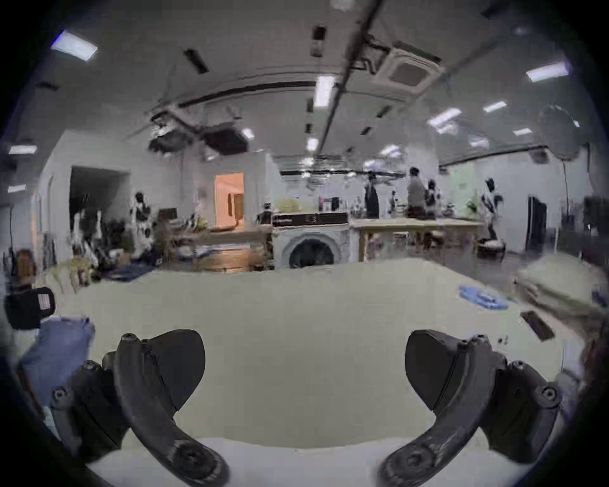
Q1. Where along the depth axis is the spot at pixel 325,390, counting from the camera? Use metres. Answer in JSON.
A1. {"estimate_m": 0.236}

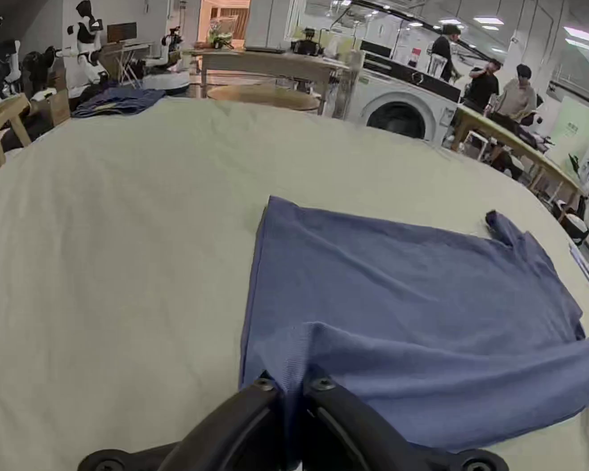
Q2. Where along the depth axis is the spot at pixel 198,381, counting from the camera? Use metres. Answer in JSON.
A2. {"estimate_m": 0.174}

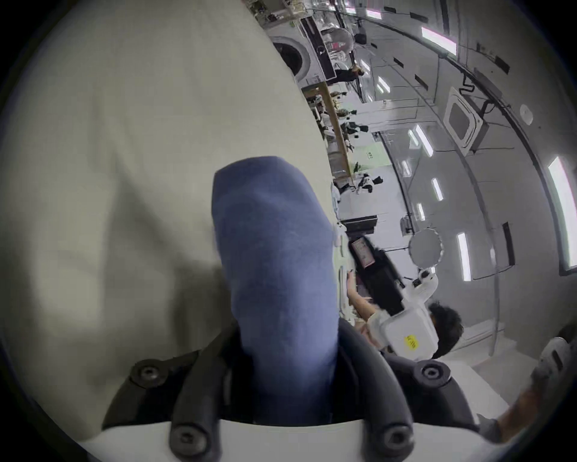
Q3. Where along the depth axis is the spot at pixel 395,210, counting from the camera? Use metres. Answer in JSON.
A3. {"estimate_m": 4.875}

